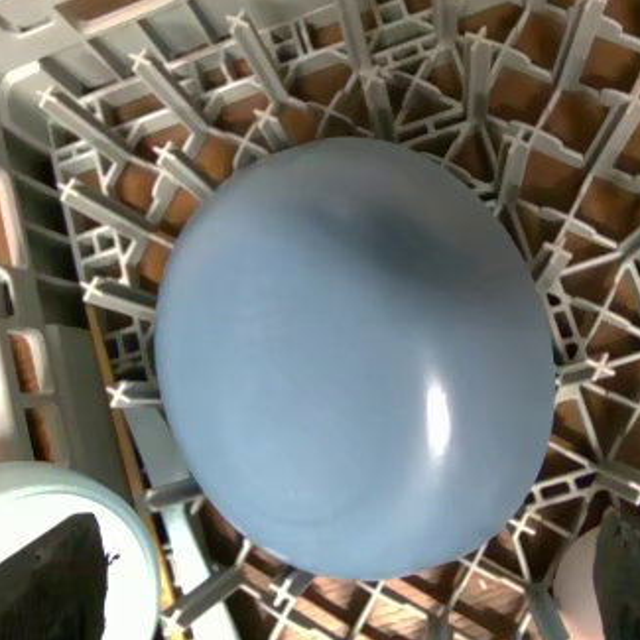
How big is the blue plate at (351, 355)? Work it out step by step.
Real span ≈ 17.8 cm
Edge pixels: (297, 148), (413, 572)
Apparent span = √((413 − 297)² + (572 − 148)²) = 440 px
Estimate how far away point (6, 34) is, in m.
0.344
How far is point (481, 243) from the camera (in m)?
0.233
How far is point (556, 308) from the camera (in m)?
0.346
